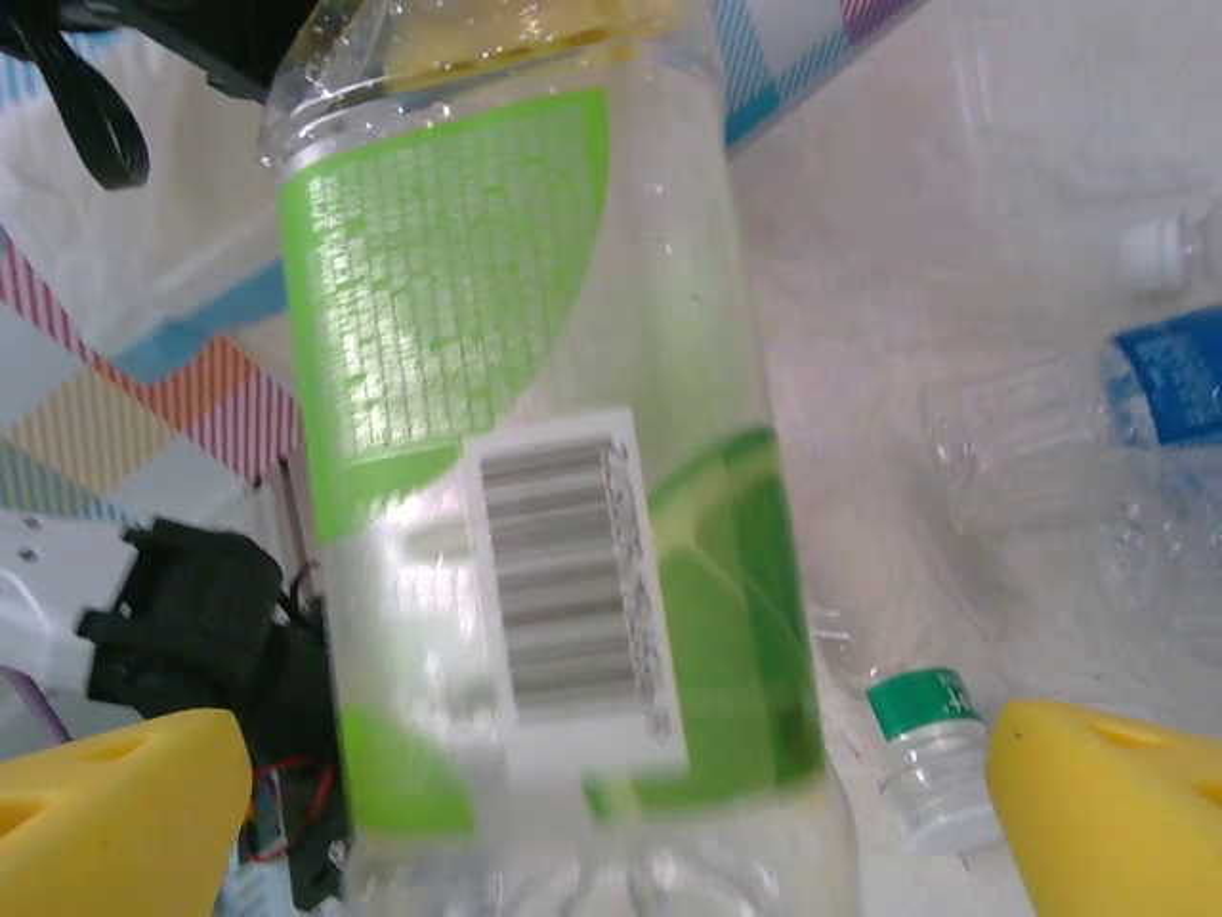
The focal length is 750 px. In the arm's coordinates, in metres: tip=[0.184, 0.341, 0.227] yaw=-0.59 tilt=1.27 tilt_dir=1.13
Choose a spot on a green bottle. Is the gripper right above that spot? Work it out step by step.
Green bottle: at (554, 480)
Where the gripper would land: (614, 744)
Offset right in the image: about 0.013 m (measured parallel to the ground, though from here the point appears left of the landing spot)
Offset up in the image: about 0.009 m
Image right, in the arm's axes = (cos(yaw), sin(yaw)) = (cos(-0.59), sin(-0.59)) = (0.831, -0.556)
Image up, in the arm's axes = (-sin(yaw), cos(yaw)) = (0.556, 0.831)
Move = offset right * image right + offset up * image up = 0.013 * (0.831, -0.556) + 0.009 * (0.556, 0.831) = (0.016, 0.000) m
Target = tip + move = (0.184, 0.341) + (0.016, 0.000) = (0.200, 0.341) m
Distance to move = sqrt(0.016^2 + 0.000^2) = 0.016 m
Lined up (within 0.02 m)? 0.016 < 0.02, so yes
